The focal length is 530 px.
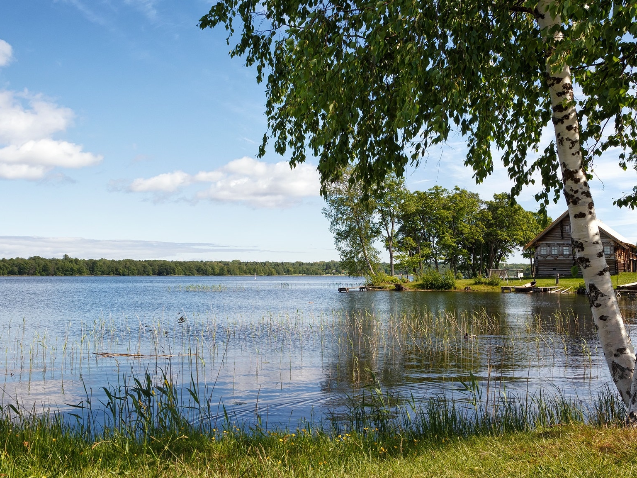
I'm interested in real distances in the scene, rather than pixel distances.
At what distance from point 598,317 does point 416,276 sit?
174ft

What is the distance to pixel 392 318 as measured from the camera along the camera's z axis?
2617cm

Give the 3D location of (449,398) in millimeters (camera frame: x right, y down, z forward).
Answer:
(2628, 3199, 10775)

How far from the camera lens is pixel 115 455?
18.6ft

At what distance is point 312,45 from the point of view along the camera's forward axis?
19.3 feet

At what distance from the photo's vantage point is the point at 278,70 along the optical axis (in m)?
8.89

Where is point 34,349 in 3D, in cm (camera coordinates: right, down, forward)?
(-944, 369, 1739)

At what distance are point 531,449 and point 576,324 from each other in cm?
1924

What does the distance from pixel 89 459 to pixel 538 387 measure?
31.1 feet

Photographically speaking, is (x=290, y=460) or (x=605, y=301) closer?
(x=290, y=460)

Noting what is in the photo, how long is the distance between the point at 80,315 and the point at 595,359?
27144 millimetres

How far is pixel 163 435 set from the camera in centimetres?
683

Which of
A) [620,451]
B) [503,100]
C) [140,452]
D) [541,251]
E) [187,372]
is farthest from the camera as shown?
[541,251]

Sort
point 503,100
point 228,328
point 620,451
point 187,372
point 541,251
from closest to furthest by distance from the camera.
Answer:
point 620,451 < point 503,100 < point 187,372 < point 228,328 < point 541,251

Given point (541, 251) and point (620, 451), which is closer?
point (620, 451)

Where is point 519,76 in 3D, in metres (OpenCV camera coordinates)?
(2.74, -2.22, 7.37)

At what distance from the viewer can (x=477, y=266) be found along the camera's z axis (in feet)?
255

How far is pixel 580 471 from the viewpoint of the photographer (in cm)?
457

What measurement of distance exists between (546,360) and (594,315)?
895 centimetres

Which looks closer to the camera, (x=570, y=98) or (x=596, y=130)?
(x=570, y=98)

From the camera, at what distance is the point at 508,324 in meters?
24.0

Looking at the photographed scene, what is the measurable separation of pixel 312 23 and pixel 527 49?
266 cm

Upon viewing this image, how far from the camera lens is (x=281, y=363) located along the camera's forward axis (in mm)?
15496
